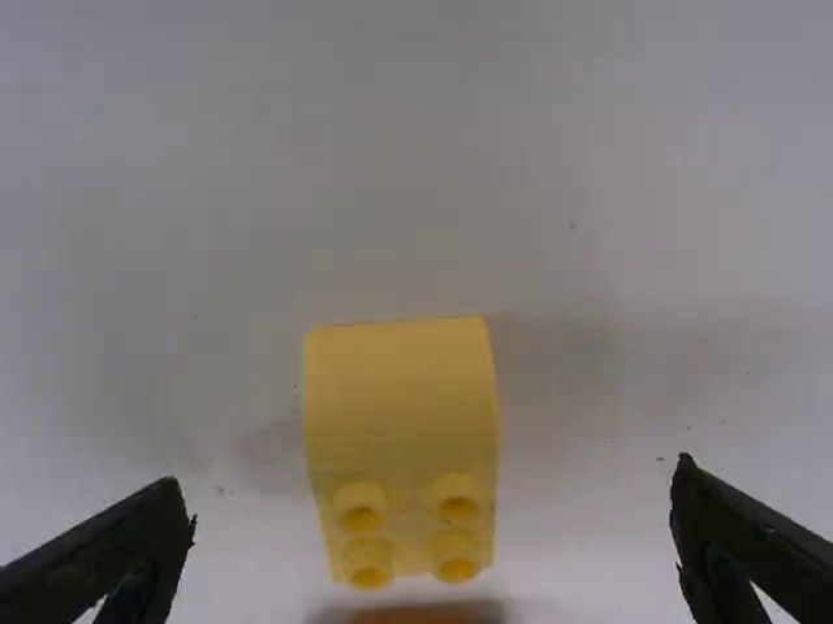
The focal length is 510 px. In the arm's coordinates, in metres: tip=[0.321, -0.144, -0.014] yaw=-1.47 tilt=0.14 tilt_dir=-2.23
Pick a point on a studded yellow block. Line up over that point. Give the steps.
Studded yellow block: at (402, 436)
Going straight down, the gripper lands at: (430, 501)
Gap right in the picture ~ -0.004 m
Gap up in the picture ~ 0.021 m
Picture right, in the arm's axes = (cos(yaw), sin(yaw)) = (cos(-1.47), sin(-1.47)) = (0.101, -0.995)
Picture up, in the arm's axes = (-sin(yaw), cos(yaw)) = (0.995, 0.101)
Move = gap right * picture right + gap up * picture up = -0.004 * (0.101, -0.995) + 0.021 * (0.995, 0.101) = (0.020, 0.006) m
Target = tip + move = (0.321, -0.144) + (0.020, 0.006) = (0.341, -0.138) m
Distance to move = sqrt(0.020**2 + 0.006**2) = 0.021 m
Lined up already (within 0.02 m)? 0.021 >= 0.02, so no
